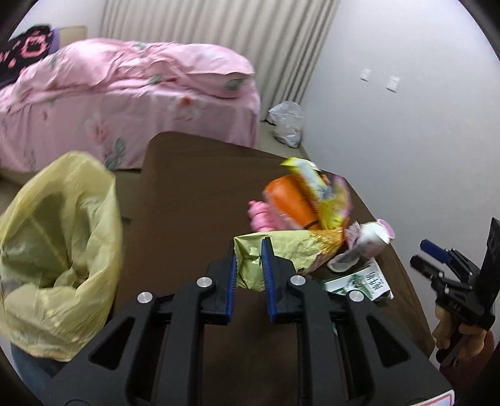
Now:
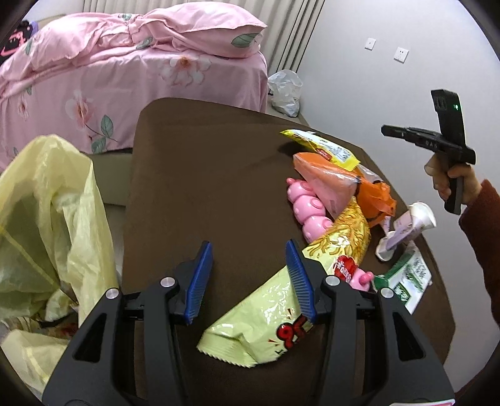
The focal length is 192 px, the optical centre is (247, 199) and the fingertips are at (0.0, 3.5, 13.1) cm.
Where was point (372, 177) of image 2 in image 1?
[330, 197]
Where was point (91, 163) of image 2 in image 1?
[114, 177]
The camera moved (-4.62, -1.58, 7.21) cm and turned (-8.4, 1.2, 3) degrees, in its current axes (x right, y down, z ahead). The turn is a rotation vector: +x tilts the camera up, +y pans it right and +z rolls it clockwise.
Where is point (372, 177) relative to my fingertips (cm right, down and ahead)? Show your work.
In image 1: (330, 197)
Lens distortion: too large to triangulate
Estimated depth ≈ 24.1 cm
Right of the camera ≈ 18.5 cm
Down from the camera ≈ -3.3 cm
From the fingertips = (right, down, depth) − fingertips = (18.5, -3.3, 24.1) − (0.0, 3.5, 13.1) = (18.5, -6.8, 11.0) cm
If I closed now, would that point be between the fingertips? no
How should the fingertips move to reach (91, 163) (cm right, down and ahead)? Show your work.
In image 1: (114, 177)
Lens distortion: too large to triangulate
Estimated depth ≈ 12.1 cm
Right of the camera ≈ -13.3 cm
Down from the camera ≈ -3.1 cm
From the fingertips = (right, down, depth) − fingertips = (-13.3, -3.1, 12.1) − (0.0, 3.5, 13.1) = (-13.3, -6.6, -1.0) cm
If I closed now, would that point be between the fingertips? no
